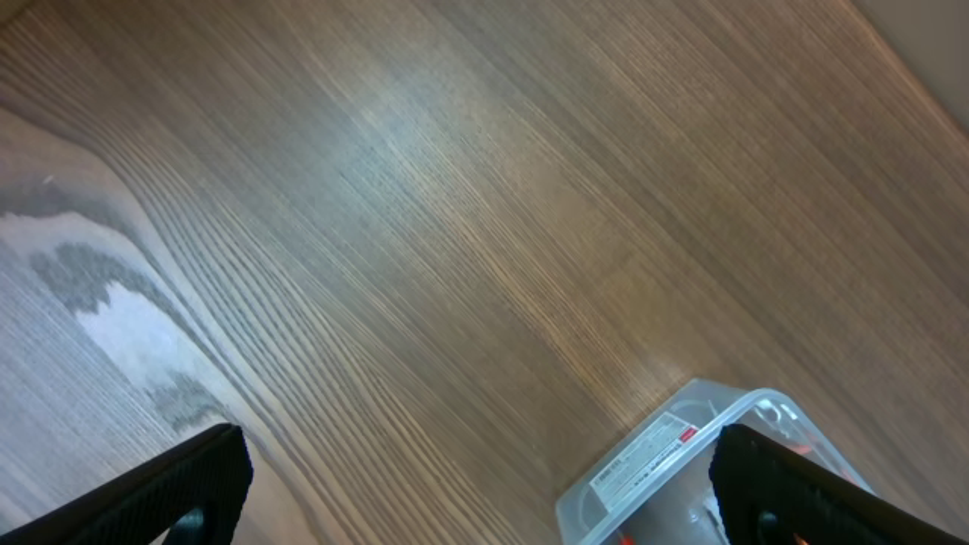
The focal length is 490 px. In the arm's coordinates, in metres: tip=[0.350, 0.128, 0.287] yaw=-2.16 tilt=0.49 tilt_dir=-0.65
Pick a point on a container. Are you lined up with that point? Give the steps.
Container: at (644, 491)
Going straight down, the gripper lands at: (472, 326)
Error right in the picture ≈ 0.105 m
Error up in the picture ≈ -0.091 m
Picture right, in the arm's axes = (cos(yaw), sin(yaw)) = (cos(-2.16), sin(-2.16)) = (-0.556, -0.831)
Picture up, in the arm's axes = (-sin(yaw), cos(yaw)) = (0.831, -0.556)
Move = error right × picture right + error up × picture up = 0.105 × (-0.556, -0.831) + (-0.091) × (0.831, -0.556) = (-0.134, -0.037) m
Goal = tip + move = (0.350, 0.128) + (-0.134, -0.037) = (0.216, 0.091) m
Distance to move = √((-0.134)² + (-0.037)²) = 0.139 m
Lined up (within 0.02 m)? 0.139 ≥ 0.02, so no
